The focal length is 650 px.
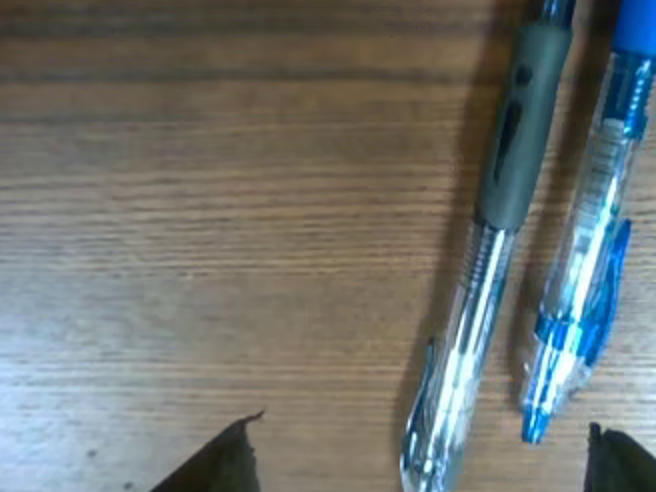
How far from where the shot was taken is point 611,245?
5.02 inches

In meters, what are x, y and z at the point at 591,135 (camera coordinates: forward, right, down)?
(0.123, 0.052, -0.022)

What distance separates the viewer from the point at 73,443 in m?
0.190

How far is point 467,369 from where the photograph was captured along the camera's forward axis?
0.479ft

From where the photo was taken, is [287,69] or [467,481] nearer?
[287,69]

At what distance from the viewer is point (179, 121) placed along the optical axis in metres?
0.149

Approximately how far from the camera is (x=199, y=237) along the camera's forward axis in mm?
158

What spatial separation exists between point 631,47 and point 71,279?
139 mm

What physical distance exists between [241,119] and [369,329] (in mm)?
56

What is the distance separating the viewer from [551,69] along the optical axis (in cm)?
11.9

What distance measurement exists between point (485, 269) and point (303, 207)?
0.141 feet

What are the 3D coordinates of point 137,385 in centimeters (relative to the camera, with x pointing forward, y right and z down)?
(17.7, -4.8, 3.6)

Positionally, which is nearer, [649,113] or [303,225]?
[649,113]

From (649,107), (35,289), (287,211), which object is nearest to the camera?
(649,107)

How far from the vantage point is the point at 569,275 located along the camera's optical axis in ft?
0.432

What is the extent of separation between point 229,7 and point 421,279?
72 millimetres

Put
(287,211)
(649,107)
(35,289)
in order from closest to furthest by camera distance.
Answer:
(649,107) → (287,211) → (35,289)

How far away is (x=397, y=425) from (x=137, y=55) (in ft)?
0.345

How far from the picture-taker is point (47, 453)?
7.60 inches

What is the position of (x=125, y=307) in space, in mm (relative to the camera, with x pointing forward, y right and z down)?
(170, -49, 15)

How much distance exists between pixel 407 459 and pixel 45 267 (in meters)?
0.101

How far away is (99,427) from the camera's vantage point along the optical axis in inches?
7.30

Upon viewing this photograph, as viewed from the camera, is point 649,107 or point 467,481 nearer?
point 649,107
